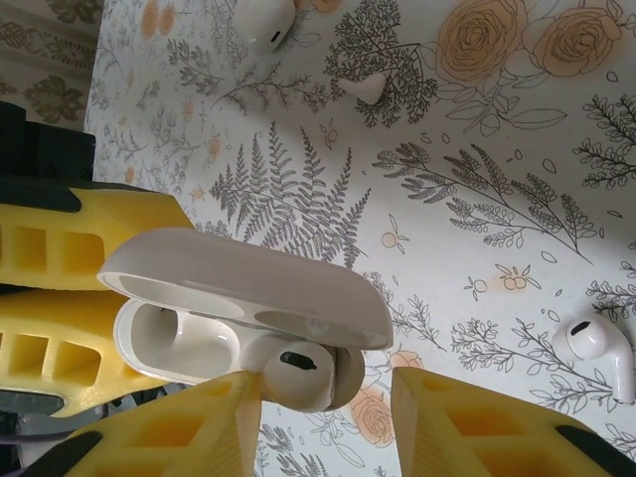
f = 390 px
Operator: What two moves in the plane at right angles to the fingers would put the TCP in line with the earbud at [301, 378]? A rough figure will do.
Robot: 5 millimetres left; 10 millimetres up
